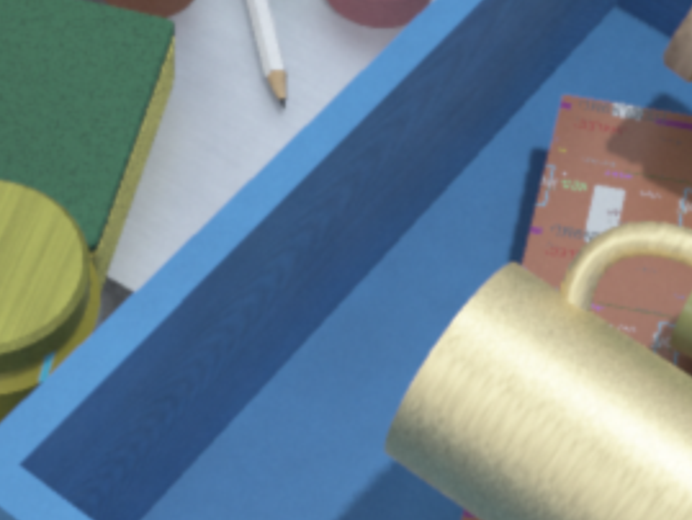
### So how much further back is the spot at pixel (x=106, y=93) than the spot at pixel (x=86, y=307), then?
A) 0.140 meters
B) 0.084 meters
A)

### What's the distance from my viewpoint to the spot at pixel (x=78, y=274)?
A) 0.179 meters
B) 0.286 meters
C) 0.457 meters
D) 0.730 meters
C)

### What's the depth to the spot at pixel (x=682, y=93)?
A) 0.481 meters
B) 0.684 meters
B)

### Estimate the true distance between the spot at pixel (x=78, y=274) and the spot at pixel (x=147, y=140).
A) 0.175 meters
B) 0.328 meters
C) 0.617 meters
A)

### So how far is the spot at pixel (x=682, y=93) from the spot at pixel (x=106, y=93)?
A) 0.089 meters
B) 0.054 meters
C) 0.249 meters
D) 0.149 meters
C)

